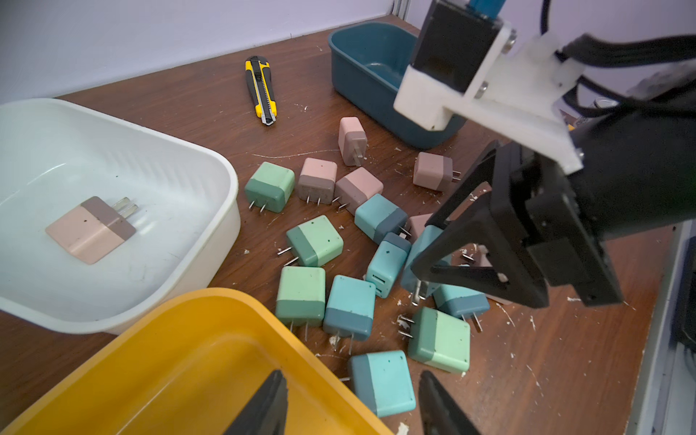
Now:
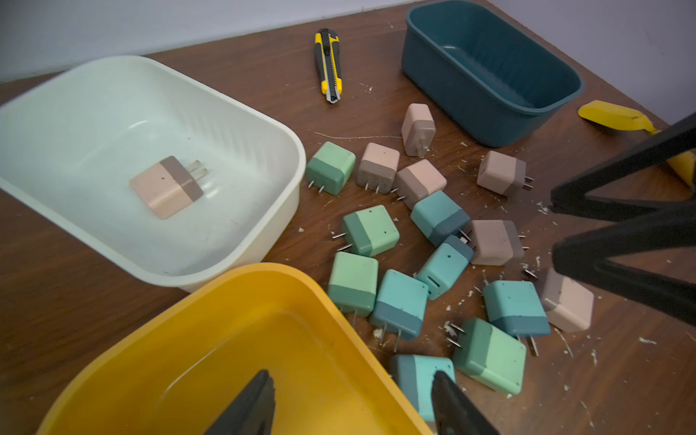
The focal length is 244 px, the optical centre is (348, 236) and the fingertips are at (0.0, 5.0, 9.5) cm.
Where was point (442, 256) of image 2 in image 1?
[382, 253]
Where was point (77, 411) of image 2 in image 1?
out of view
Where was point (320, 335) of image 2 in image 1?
[273, 354]
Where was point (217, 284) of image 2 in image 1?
[147, 320]
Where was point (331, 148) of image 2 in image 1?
[268, 167]
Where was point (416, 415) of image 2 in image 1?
[372, 416]
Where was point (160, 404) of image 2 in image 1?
out of view
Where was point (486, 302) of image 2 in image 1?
[431, 290]
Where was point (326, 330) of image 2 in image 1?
[278, 348]
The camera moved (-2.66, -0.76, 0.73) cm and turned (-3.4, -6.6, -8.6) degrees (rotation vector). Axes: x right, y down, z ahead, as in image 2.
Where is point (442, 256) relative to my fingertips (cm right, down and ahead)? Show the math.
Same point in image 1: (382, 253)
Lens distortion: small
Without the rotation = (382, 253) rotated by (3.4, 6.6, 8.6) degrees = (409, 246)
Parallax in x = 409 - 442 = -33 px
Pixels from centre = 409 - 348 = 61 px
Depth = (focal length · move right - pixels from centre · move ahead) / parallax = (244 · (-2.66) - 61 · 0.73) / (-33) = (-649.04 - 44.53) / (-33) = -693.57 / (-33) = 21.0 cm
Right of the camera = (x - centre x) · depth / focal length = (442 - 348) · 21.0 / 244 = 8.1 cm
Down from the camera = (y - centre y) · depth / focal length = (256 - 236) · 21.0 / 244 = 1.7 cm
Offset = (right, down, depth) - fingertips = (8.1, 1.7, 21.0) - (0.0, 5.0, 9.5) = (8.1, -3.3, 11.5) cm
Would closing now pinch that exact spot? no
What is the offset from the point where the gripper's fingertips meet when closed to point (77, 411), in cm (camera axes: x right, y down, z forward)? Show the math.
Same point in image 1: out of view, so can't triangulate
Depth by eye ≈ 12.7 cm
Right of the camera ≈ -14.3 cm
Down from the camera ≈ 8.6 cm
Offset = (right, down, depth) - fingertips = (-14.3, 8.6, 12.7) - (0.0, 5.0, 9.5) = (-14.3, 3.6, 3.2) cm
Would closing now pinch that exact spot? no
